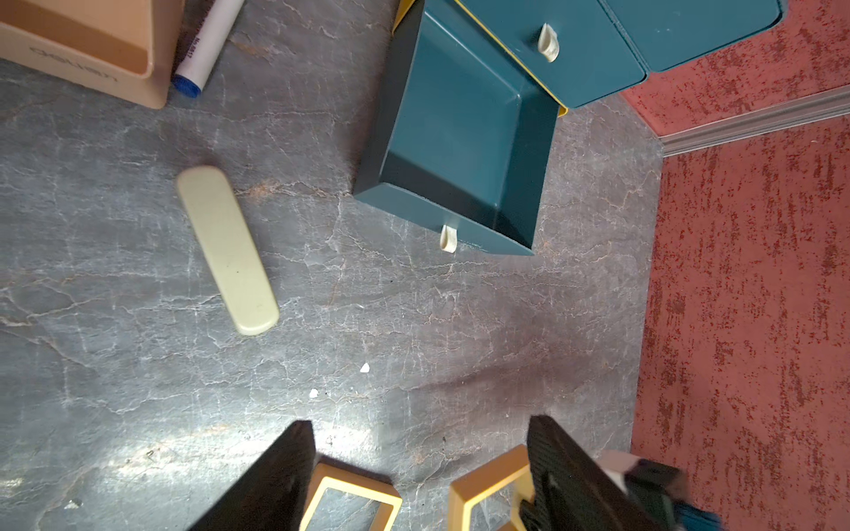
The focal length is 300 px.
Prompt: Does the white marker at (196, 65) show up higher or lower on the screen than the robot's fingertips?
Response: Higher

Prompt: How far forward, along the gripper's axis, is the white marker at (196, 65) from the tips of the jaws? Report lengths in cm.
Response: 17.0

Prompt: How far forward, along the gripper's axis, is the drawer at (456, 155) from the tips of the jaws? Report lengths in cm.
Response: 28.7

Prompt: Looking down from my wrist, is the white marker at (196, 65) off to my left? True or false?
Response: True

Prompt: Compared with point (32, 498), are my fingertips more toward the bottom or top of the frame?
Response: Top

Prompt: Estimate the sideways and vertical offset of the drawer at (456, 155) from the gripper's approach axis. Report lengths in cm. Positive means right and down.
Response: +3.9, -3.8

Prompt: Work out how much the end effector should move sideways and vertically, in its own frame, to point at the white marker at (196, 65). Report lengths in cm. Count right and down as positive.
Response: -15.0, -10.9

